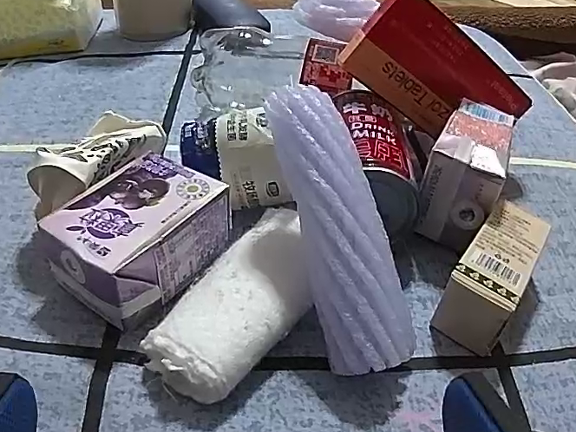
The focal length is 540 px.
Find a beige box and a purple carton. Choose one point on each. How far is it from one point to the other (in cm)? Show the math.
Beige box: at (492, 275), depth ≈ 19.6 cm
Purple carton: at (136, 236), depth ≈ 20.7 cm
Difference across the image ≈ 14.2 cm
Depth difference = 20.7 − 19.6 = 1.1 cm
Total distance = √(difference across the image² + depth difference²) = √(14.2² + 1.1²) = 14.2 cm
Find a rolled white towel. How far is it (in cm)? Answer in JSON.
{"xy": [232, 305], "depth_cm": 19.7}
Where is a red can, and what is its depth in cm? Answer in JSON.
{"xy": [379, 158], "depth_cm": 22.7}
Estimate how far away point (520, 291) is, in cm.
19.1
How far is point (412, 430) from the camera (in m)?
0.177
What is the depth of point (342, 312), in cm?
18.3
